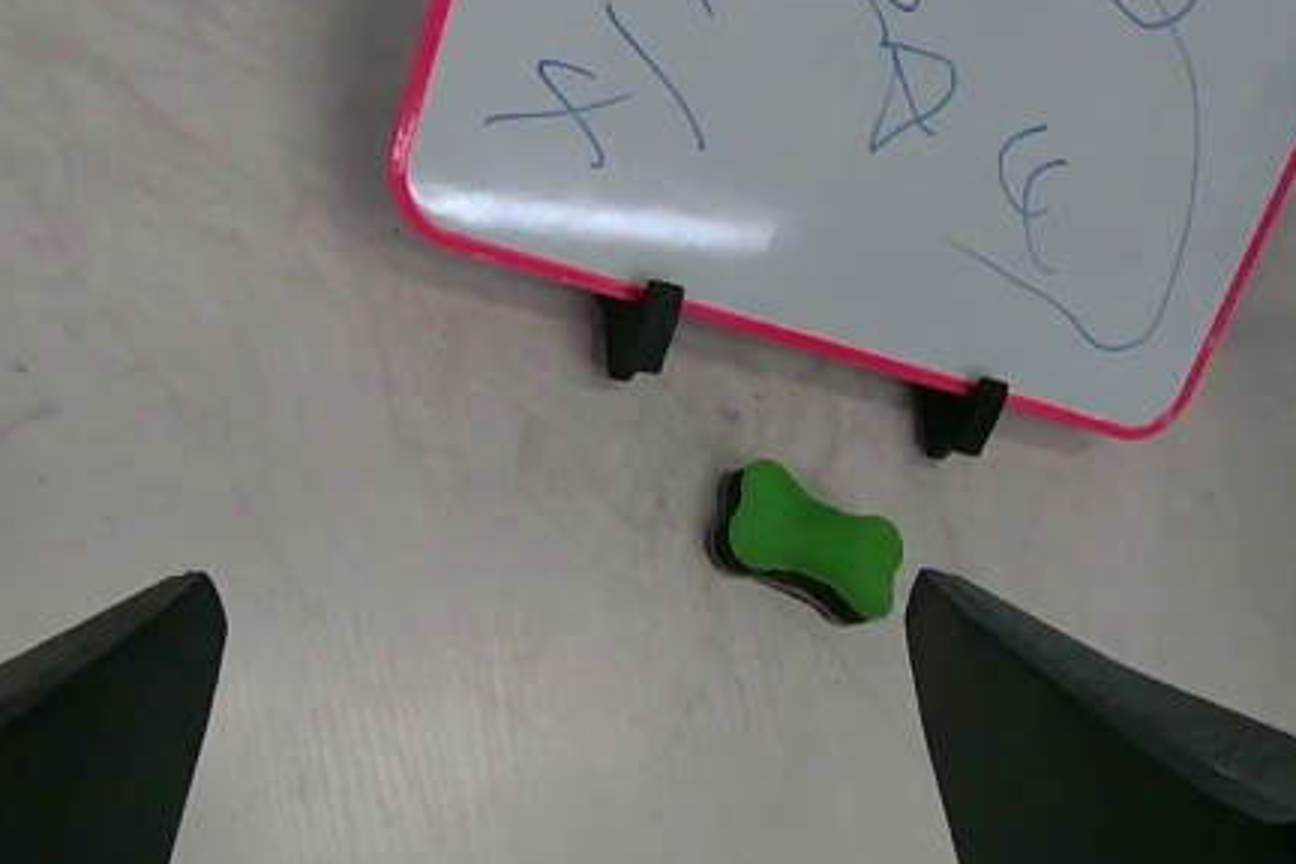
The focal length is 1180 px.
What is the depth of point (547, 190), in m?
0.374
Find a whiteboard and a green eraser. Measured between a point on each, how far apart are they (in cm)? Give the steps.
Whiteboard: pixel (916, 40), depth: about 39.4 cm
Green eraser: pixel (778, 535), depth: about 41.2 cm
Gap in the image plane: about 17.3 cm
Depth gap = 41.2 - 39.4 = 1.8 cm
Total distance = sqrt(gap in the image plane^2 + depth gap^2) = sqrt(17.3^2 + 1.8^2) = 17.4 cm
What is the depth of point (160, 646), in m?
0.130
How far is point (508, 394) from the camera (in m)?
0.400
